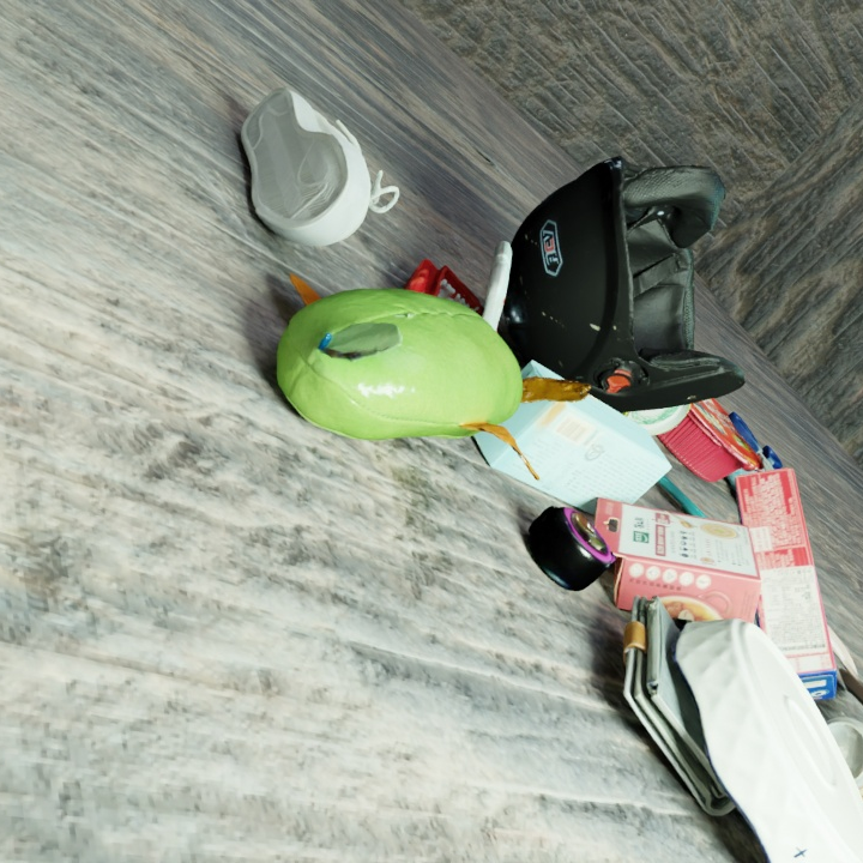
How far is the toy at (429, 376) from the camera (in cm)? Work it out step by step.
Opposite edges: (283, 332), (582, 398)
True span ~ 19.8 cm
Apparent span = sqrt((582 - 283)**2 + (398 - 332)**2) = 306 px
Focal length ~ 1100 px
Depth = focal length * true span / apparent span = 1100 * 19.8 / 306 = 71.2 cm
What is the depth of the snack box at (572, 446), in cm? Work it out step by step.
Opposite edges: (473, 437), (671, 466)
True span ~ 16.0 cm
Apparent span = sqrt((671 - 473)**2 + (466 - 437)**2) = 200 px
Depth = focal length * true span / apparent span = 1100 * 16.0 / 200 = 88.0 cm
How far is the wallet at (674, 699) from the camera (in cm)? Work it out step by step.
Opposite edges: (640, 598), (708, 814)
True span ~ 14.7 cm
Apparent span = sqrt((708 - 640)**2 + (814 - 598)**2) = 226 px
Depth = focal length * true span / apparent span = 1100 * 14.7 / 226 = 71.5 cm
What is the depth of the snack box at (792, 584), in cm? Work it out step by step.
Opposite edges: (768, 470), (816, 701)
True span ~ 20.5 cm
Apparent span = sqrt((816 - 768)**2 + (701 - 470)**2) = 236 px
Depth = focal length * true span / apparent span = 1100 * 20.5 / 236 = 95.6 cm
